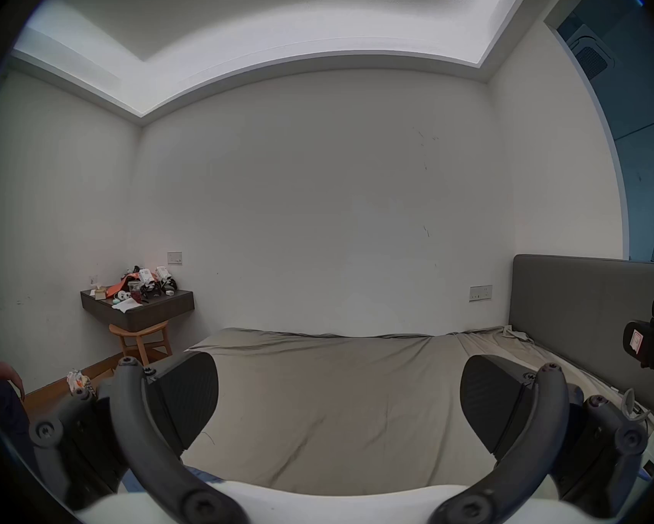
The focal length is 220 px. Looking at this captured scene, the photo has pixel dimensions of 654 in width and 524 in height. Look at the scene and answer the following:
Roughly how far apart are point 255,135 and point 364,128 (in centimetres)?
72.5

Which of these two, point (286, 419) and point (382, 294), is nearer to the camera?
point (286, 419)

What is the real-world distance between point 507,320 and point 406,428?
1089 millimetres

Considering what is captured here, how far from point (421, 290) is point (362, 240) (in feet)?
1.463

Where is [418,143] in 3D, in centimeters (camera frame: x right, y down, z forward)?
(53.3, -69.5, 107.8)

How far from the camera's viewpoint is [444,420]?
506mm

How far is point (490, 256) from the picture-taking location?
3.460ft

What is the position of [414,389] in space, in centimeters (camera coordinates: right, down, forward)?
(32.2, 48.9, 69.9)

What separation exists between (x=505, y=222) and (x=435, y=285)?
0.602 metres

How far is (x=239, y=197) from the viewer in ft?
4.345

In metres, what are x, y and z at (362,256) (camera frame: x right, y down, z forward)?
(0.201, -0.032, 1.215)

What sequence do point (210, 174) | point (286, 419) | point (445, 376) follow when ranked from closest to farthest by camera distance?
point (286, 419) → point (445, 376) → point (210, 174)

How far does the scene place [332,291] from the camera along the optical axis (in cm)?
127.1

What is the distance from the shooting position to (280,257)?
4.299 feet

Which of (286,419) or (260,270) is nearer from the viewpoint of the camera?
(286,419)

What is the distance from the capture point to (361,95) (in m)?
1.102

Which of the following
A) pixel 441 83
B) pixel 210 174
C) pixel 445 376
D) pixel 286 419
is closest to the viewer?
pixel 286 419

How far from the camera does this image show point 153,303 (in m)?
1.006

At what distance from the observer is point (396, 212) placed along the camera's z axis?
3.782ft

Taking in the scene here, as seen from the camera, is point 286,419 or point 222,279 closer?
point 286,419

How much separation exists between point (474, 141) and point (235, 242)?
1668 millimetres

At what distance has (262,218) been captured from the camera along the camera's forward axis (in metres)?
1.309

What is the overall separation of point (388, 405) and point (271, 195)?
1.244 meters
